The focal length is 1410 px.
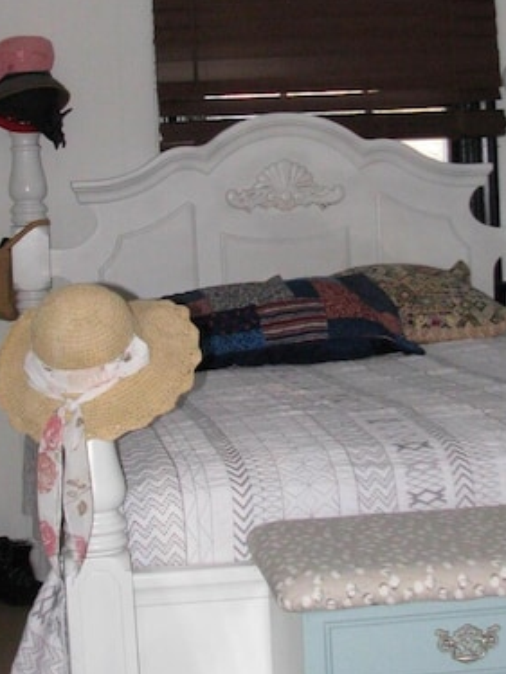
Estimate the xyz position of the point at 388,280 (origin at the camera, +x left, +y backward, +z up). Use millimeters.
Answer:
(-406, -4240, 171)

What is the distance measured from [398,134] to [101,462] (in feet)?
8.31

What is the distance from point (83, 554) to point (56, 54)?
2.51m

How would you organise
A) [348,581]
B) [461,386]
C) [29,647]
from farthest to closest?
[461,386] > [29,647] > [348,581]

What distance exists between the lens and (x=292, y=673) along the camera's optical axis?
93.7 inches

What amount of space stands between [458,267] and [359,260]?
0.32 metres

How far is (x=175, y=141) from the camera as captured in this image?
4586mm

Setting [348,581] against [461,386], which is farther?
[461,386]

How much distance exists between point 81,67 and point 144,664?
8.29ft

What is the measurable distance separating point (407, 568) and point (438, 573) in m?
0.05

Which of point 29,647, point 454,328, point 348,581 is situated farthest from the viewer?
point 454,328

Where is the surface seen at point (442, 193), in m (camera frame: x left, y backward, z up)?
(-0.62, -4.60, 0.47)

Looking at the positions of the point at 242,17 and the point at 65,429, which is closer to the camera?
the point at 65,429

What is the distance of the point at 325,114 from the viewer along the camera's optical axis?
466 centimetres

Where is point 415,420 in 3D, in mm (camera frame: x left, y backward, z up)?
(-334, -2920, -171)

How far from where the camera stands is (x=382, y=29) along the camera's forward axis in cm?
465

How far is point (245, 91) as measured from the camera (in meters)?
4.60

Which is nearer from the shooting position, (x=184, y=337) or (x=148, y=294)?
(x=184, y=337)

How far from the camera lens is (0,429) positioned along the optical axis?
4.68 metres

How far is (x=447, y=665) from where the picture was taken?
227 centimetres

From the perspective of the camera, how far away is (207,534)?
102 inches

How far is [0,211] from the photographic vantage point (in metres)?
4.61

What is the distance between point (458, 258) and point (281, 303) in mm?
885
